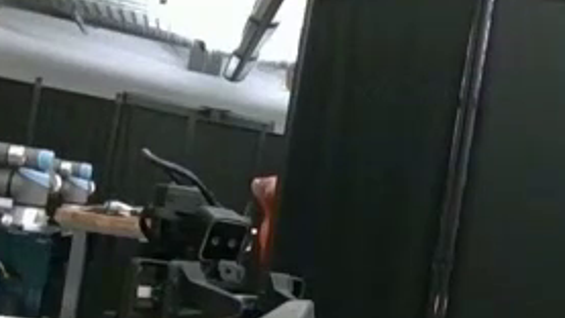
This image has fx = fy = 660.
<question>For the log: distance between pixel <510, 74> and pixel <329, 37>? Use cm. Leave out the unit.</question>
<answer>50.8</answer>
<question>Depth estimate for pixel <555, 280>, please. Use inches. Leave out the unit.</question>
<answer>56.6</answer>
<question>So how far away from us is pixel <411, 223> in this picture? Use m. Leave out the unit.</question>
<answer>1.537</answer>
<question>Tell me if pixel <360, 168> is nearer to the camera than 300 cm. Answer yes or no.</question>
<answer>yes</answer>
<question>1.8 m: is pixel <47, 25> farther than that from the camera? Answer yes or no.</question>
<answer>yes</answer>
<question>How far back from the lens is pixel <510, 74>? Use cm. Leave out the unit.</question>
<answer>146.4</answer>
